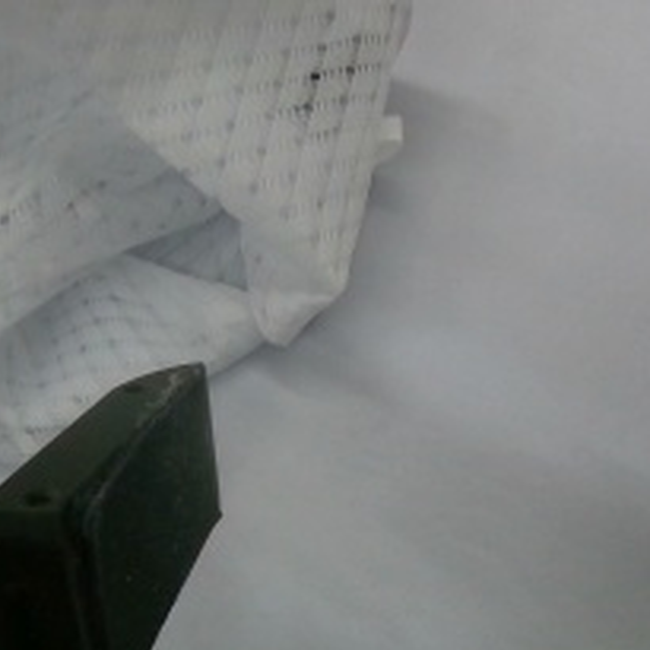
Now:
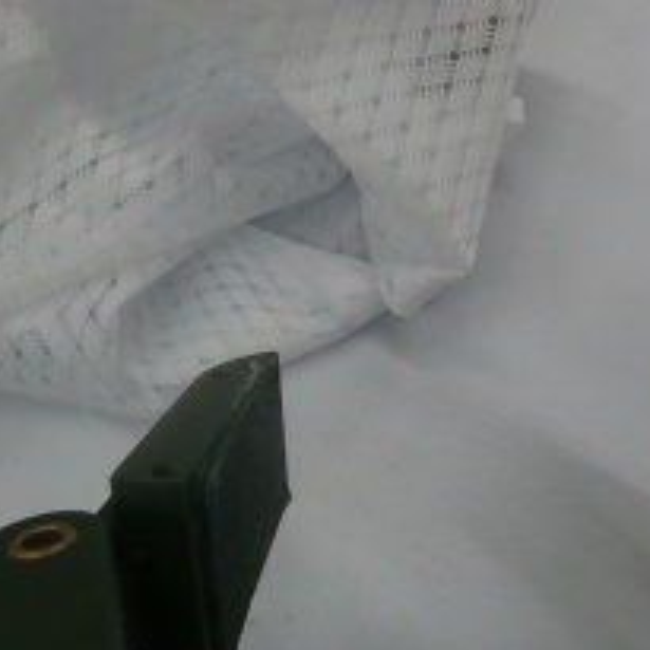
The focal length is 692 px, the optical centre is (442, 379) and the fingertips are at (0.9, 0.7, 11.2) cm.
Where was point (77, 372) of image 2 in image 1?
out of view
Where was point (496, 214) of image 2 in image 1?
[380, 234]
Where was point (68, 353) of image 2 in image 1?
out of view
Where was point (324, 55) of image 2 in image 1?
[171, 80]
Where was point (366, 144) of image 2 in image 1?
[220, 169]
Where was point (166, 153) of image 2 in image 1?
[23, 186]
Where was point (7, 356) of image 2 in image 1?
out of view
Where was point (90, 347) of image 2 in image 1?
out of view
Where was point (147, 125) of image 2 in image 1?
[5, 157]
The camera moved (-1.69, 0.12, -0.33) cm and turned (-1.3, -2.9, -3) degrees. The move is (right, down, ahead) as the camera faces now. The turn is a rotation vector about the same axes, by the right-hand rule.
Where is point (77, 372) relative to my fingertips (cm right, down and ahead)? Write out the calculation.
Match in image 1: out of view, so can't triangulate
Estimated depth ≈ 14.7 cm
Right of the camera = (x - centre x) · depth / focal length = (77 - 442) · 14.7 / 692 = -7.8 cm
Down from the camera = (y - centre y) · depth / focal length = (372 - 379) · 14.7 / 692 = -0.1 cm
Offset = (right, down, depth) - fingertips = (-7.8, -0.1, 14.7) - (0.9, 0.7, 11.2) = (-8.7, -0.8, 3.5) cm
Between the fingers? no
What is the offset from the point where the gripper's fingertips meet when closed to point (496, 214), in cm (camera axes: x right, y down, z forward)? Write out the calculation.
Match in image 1: (380, 234)
Lens distortion: small
Corrected for the turn = (380, 234) rotated by (1.3, 2.9, 3) degrees = (423, 216)
Shift in x = 423 - 496 = -73 px
Pixels from centre = 423 - 442 = -19 px
Depth = (focal length · move right - pixels from centre · move ahead) / shift = (692 · (-1.69) - (-19) · (-0.33)) / (-73) = (-1169.48 - 6.27) / (-73) = -1175.75 / (-73) = 16.1 cm
Right of the camera = (x - centre x) · depth / focal length = (496 - 442) · 16.1 / 692 = 1.3 cm
Down from the camera = (y - centre y) · depth / focal length = (214 - 379) · 16.1 / 692 = -3.8 cm
Offset = (right, down, depth) - fingertips = (1.3, -3.8, 16.1) - (0.9, 0.7, 11.2) = (0.4, -4.5, 4.9) cm
Between the fingers? no
